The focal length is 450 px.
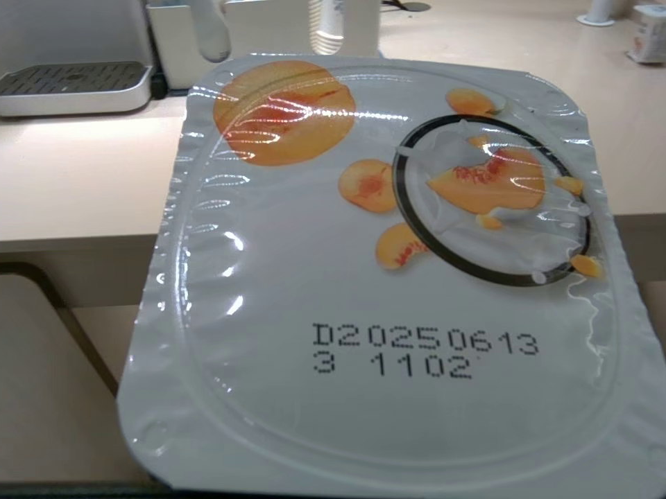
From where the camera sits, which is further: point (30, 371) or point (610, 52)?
point (610, 52)

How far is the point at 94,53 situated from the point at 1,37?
10.8 cm

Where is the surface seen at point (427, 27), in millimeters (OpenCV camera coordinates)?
(154, -366, 751)

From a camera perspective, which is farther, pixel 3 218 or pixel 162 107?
pixel 162 107

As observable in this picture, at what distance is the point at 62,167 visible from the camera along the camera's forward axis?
457 millimetres

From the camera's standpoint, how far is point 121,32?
561 mm

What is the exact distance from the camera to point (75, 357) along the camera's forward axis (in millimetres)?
492

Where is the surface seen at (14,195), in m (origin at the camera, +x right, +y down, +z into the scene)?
(-0.308, -0.052, 0.421)

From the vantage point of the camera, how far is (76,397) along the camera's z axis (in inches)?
21.74

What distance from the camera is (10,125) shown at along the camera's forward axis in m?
0.52

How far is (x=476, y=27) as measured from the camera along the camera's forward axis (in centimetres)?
74.7

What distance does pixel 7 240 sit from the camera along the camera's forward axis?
0.38 m

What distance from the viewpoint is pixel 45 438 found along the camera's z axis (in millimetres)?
625

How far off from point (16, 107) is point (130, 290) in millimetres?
288

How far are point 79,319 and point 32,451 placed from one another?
1.108 ft

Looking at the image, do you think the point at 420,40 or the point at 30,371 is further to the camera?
the point at 420,40

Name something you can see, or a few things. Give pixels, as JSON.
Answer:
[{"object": "cup", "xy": [395, 278]}]

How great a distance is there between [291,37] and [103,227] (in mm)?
331
